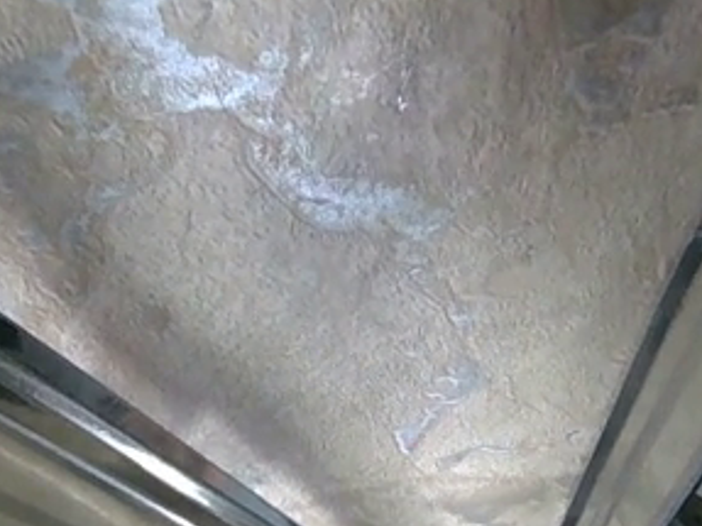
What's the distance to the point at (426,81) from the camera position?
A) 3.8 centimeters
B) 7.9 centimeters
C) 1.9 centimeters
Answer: B) 7.9 centimeters
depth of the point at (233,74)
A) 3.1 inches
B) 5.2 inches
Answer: A) 3.1 inches
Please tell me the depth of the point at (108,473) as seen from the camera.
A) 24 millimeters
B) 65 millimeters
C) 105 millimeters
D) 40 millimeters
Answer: C) 105 millimeters
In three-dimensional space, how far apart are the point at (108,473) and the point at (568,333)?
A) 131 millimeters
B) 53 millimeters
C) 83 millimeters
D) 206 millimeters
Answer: B) 53 millimeters
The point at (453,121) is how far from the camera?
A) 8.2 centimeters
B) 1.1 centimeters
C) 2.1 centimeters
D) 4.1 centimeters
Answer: A) 8.2 centimeters
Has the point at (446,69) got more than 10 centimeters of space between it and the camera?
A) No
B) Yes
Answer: A) No
